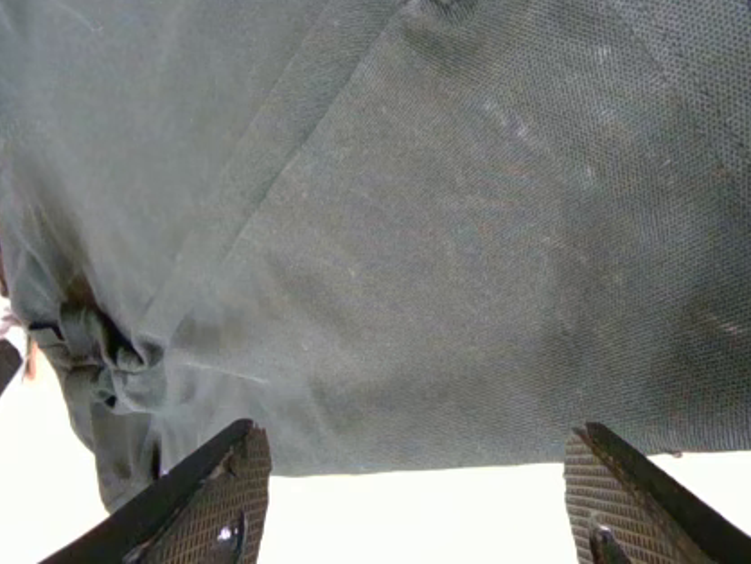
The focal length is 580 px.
camera to the black cloth at (x=459, y=185) distance pls -> 0.162 meters
I need to center on the black cloth at (x=459, y=185). Shift left or right? -> Right
To aim the TCP right at the black cloth at (x=459, y=185), is that up or down in the image? -> Up
